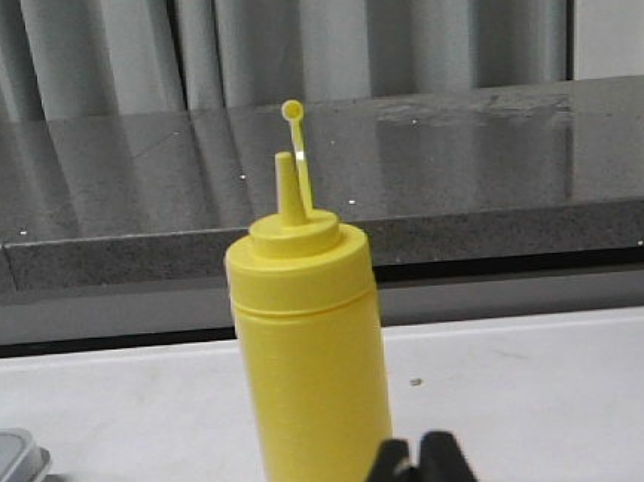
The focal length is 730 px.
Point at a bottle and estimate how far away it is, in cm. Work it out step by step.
Pixel: (304, 292)
Edge pixels: (242, 347), (378, 321)
Apparent span = √((378 - 242)² + (347 - 321)²) = 138 px
Actual span ≈ 5.9 cm
Distance from the camera = focal length × actual span / apparent span = 730 × 5.9 / 138 = 31.2 cm
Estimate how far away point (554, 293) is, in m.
0.608
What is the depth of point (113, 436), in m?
0.483
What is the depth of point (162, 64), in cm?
110.1
